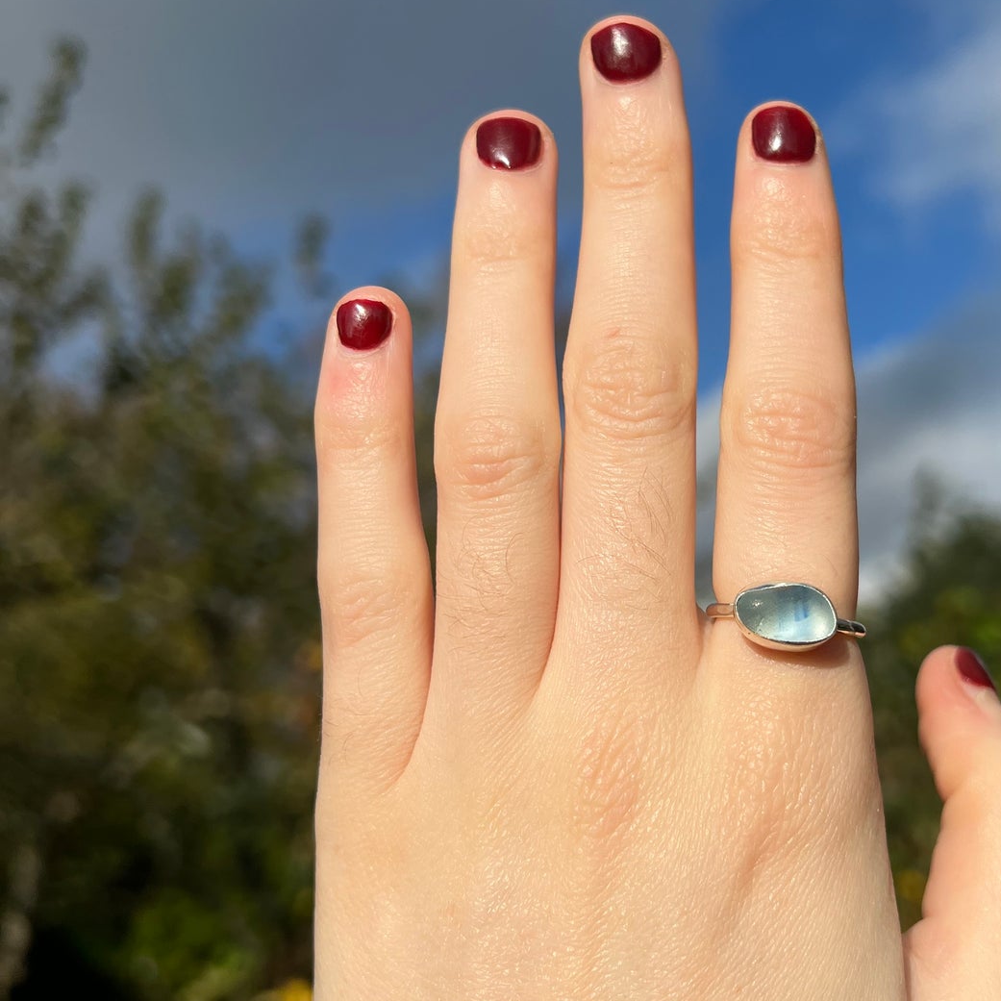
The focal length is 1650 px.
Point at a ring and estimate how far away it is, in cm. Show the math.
Position in the image: (786, 616)
Opposite edges: (708, 607), (867, 629)
Size in the image = √((867 − 708)² + (629 − 607)²) = 161 px
Real size ≈ 2.0 cm
Depth = focal length × real size / size in the image = 1650 × 2.0 / 161 = 20.5 cm
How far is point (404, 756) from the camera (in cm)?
21.4
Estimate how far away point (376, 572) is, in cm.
22.1
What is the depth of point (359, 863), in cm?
21.2
